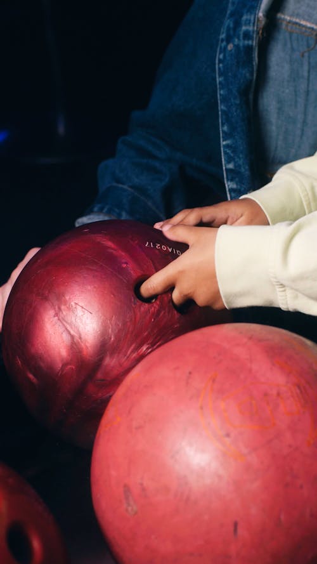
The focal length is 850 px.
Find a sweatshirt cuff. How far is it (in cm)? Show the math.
Location: (245, 266)
Edge pixels: (239, 226), (250, 306)
Size in pixels = √((250 - 239)² + (306 - 226)²) = 81 px
Actual size ≈ 7.0 cm
Depth = focal length × actual size / size in pixels = 850 × 7.0 / 81 = 73.5 cm
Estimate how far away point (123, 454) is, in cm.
65.1
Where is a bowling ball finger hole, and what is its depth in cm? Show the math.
Location: (19, 544)
Edge pixels: (12, 523), (26, 563)
Size in pixels = √((26 - 12)² + (563 - 523)²) = 42 px
Actual size ≈ 3.1 cm
Depth = focal length × actual size / size in pixels = 850 × 3.1 / 42 = 62.7 cm
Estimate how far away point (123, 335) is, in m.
0.721
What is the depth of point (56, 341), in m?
0.724
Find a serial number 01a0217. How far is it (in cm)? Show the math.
Location: (163, 247)
Edge pixels: (145, 243), (181, 253)
Size in pixels = √((181 - 145)² + (253 - 243)²) = 37 px
Actual size ≈ 3.4 cm
Depth = focal length × actual size / size in pixels = 850 × 3.4 / 37 = 78.1 cm
